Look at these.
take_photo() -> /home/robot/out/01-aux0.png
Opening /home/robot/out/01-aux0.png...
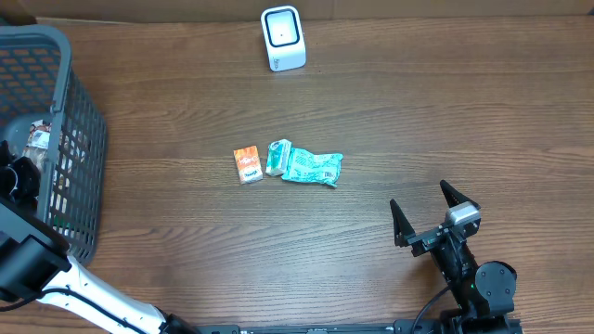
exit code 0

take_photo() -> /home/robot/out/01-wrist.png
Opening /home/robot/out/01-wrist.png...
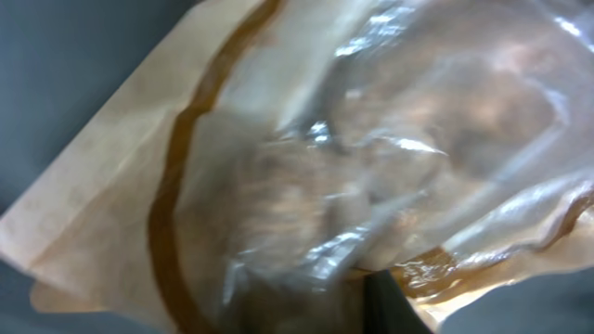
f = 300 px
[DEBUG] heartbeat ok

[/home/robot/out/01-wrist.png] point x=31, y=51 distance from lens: 2.6 inches
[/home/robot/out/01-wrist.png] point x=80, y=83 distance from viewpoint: 3.0 inches
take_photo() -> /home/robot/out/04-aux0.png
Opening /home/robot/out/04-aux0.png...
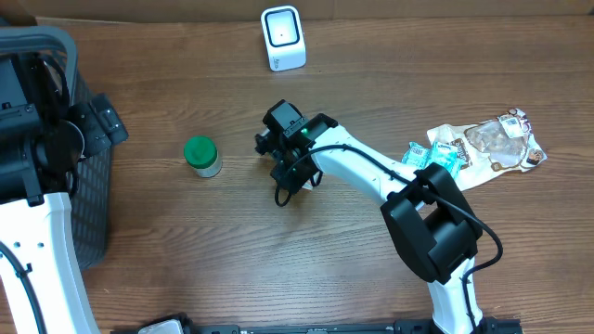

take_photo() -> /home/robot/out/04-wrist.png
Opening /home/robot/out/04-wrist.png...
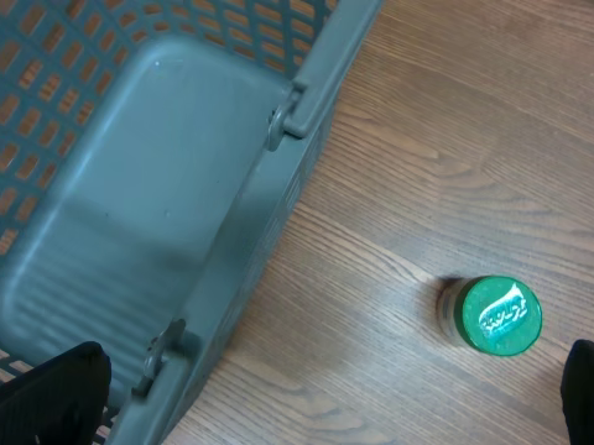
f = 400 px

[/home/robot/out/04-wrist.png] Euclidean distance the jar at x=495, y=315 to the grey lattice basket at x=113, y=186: 15.6 inches
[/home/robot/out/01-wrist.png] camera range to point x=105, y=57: 2.9 inches
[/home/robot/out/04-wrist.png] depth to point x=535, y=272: 15.7 inches
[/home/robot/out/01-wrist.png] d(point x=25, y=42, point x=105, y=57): 0.6 inches
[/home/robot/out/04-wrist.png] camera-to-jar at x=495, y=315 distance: 12.4 inches
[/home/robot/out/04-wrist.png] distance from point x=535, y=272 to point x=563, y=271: 1.2 inches
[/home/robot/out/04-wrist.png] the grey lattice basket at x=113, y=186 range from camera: 17.4 inches
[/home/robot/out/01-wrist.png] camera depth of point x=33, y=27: 2.5 inches
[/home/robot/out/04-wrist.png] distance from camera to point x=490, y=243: 16.0 inches
